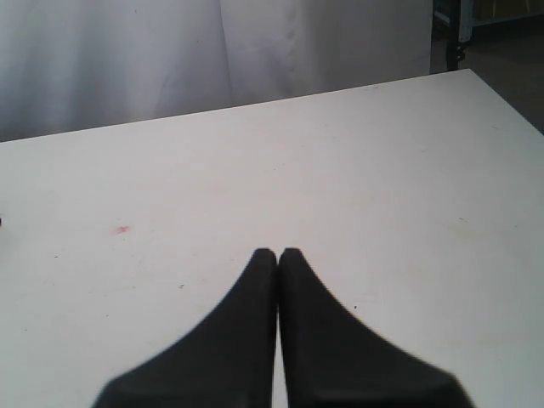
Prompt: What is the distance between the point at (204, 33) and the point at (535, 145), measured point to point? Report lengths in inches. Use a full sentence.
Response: The Euclidean distance from the point at (204, 33) to the point at (535, 145) measures 25.1 inches.

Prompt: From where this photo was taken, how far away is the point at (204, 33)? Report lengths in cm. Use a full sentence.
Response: The z-distance from the camera to the point at (204, 33) is 86.0 centimetres.

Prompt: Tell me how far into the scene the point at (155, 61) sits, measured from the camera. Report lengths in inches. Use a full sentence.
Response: The camera sees the point at (155, 61) at a depth of 34.7 inches.

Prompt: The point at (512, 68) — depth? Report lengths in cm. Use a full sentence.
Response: The point at (512, 68) appears at a camera distance of 286.9 centimetres.

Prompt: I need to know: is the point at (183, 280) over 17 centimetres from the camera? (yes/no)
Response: yes

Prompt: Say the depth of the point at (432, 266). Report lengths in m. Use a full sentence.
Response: Along the camera's viewing axis, the point at (432, 266) is 0.355 metres out.

